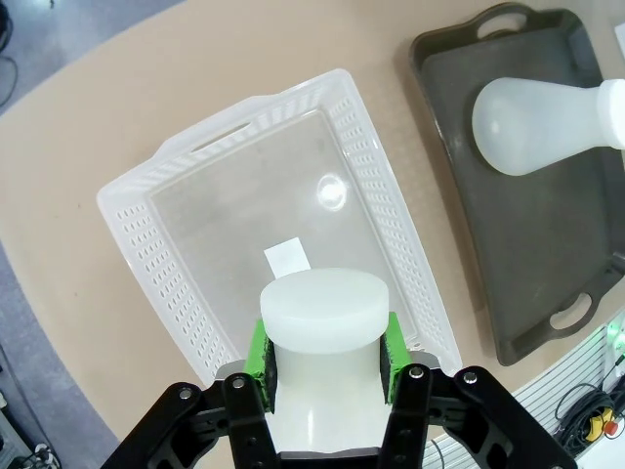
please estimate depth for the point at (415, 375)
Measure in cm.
10.5 cm
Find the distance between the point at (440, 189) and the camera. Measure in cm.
34.1 cm
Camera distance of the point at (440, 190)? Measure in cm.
34.1 cm
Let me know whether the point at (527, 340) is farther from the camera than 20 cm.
yes
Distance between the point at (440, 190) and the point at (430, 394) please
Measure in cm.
28.0 cm
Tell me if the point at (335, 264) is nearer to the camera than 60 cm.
yes
